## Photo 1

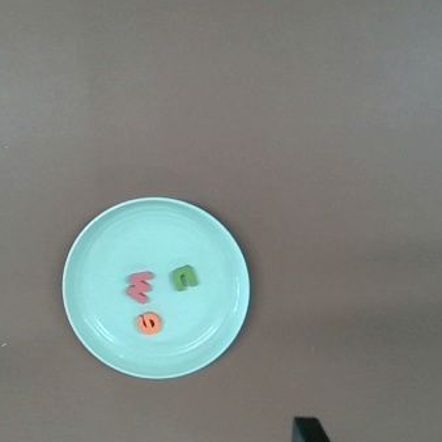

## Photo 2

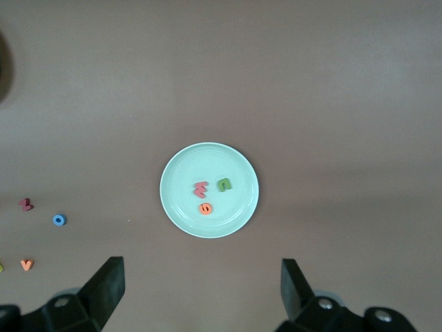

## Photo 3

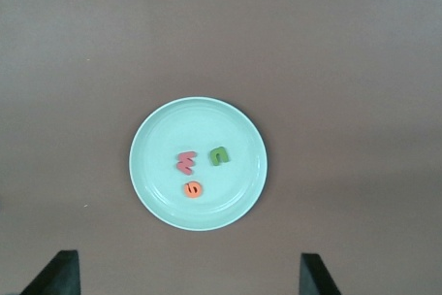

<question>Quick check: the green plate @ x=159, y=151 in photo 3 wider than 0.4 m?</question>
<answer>no</answer>
